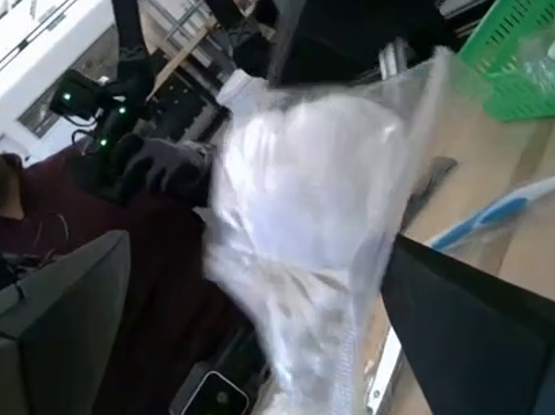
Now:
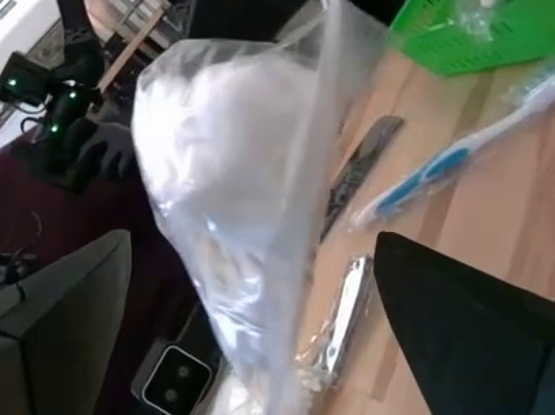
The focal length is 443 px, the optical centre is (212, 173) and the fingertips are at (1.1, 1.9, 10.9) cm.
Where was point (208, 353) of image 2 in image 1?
[245, 380]
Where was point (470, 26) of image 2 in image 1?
[535, 76]
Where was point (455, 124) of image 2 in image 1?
[513, 171]
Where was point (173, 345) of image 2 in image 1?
[213, 370]
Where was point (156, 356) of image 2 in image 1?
[197, 380]
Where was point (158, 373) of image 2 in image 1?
[197, 397]
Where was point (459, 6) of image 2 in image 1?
[524, 55]
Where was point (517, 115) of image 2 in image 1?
out of view
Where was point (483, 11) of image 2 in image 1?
[551, 63]
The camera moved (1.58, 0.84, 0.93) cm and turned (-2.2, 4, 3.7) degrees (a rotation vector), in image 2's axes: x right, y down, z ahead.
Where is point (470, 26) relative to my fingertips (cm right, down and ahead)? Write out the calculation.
In image 1: (535, 76)
Lens distortion: small
Without the rotation = (535, 76) rotated by (2.2, -4, -3.7) degrees = (486, 44)
Disparity in y = 44 - 26 = 18 px
Pixels from centre = 44 - 173 = -129 px
Depth = (focal length · move down - pixels from centre · move ahead) / disparity = (443 · 0.84 - (-129) · 0.93) / 18 = (372.12 - (-119.97)) / 18 = 492.09 / 18 = 27.3 cm
Right of the camera ≈ 16.1 cm
Down from the camera ≈ -9.2 cm
Offset = (right, down, depth) - fingertips = (16.1, -9.2, 27.3) - (1.1, 1.9, 10.9) = (15.0, -11.1, 16.4) cm
Between the fingers? no
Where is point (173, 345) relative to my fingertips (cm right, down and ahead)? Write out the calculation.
In image 1: (213, 370)
Lens distortion: small
Without the rotation = (213, 370) rotated by (2.2, -4, -3.7) degrees = (194, 351)
Disparity in x = 194 - 173 = 21 px
Pixels from centre = 194 - 212 = -18 px
Depth = (focal length · move right - pixels from centre · move ahead) / disparity = (443 · 1.58 - (-18) · 0.93) / 21 = (699.94 - (-16.74)) / 21 = 716.68 / 21 = 34.1 cm
Right of the camera = (x - centre x) · depth / focal length = (173 - 212) · 34.1 / 443 = -3.0 cm
Down from the camera = (y - centre y) · depth / focal length = (345 - 173) · 34.1 / 443 = 13.2 cm
Offset = (right, down, depth) - fingertips = (-3.0, 13.2, 34.1) - (1.1, 1.9, 10.9) = (-4.1, 11.3, 23.2) cm
Between the fingers? no
